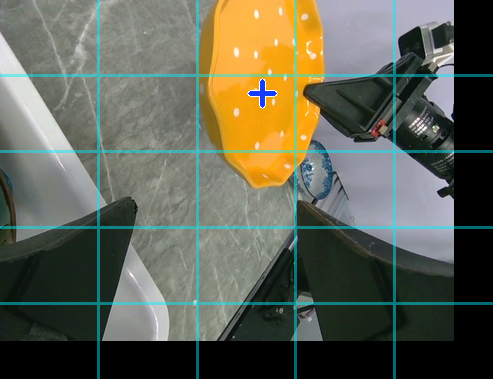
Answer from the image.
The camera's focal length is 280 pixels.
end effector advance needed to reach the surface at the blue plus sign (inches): 5.6
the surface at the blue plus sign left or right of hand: right
